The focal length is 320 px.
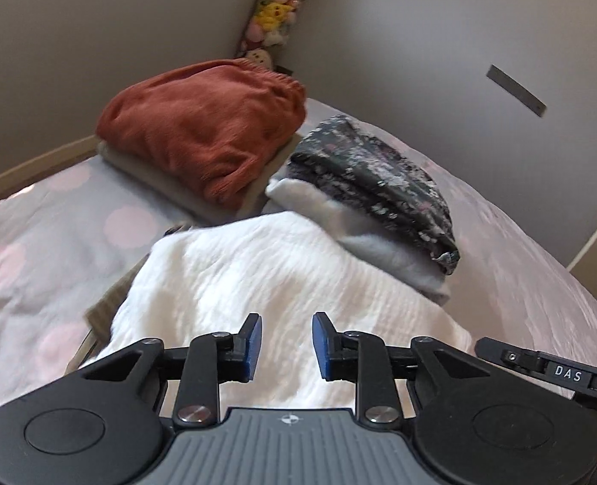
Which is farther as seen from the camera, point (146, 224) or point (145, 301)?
point (146, 224)

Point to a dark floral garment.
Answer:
(373, 177)

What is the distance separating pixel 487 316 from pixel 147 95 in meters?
0.680

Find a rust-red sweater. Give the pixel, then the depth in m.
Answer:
(201, 129), 0.371 m

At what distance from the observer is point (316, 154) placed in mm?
363

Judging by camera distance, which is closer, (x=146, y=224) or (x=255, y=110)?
(x=146, y=224)

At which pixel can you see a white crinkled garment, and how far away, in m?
[270, 283], 0.259 m

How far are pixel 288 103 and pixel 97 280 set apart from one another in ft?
1.279

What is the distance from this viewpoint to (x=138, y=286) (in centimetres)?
21.7

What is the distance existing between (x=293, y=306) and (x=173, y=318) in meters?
0.095

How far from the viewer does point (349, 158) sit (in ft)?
1.283

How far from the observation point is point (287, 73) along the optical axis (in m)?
1.888

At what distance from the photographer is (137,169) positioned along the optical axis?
0.404 m

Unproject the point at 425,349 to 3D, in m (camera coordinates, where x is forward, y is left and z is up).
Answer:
(0.090, -0.040, -0.033)

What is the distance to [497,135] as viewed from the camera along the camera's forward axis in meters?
1.581

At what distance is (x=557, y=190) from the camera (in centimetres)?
152.7

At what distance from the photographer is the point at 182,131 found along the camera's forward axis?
36.0 centimetres

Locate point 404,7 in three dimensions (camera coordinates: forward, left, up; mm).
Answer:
(1429, -630, 1378)

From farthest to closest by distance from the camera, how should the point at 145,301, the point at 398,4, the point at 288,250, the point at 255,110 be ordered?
the point at 398,4
the point at 255,110
the point at 288,250
the point at 145,301

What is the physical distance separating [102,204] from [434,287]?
1.429ft
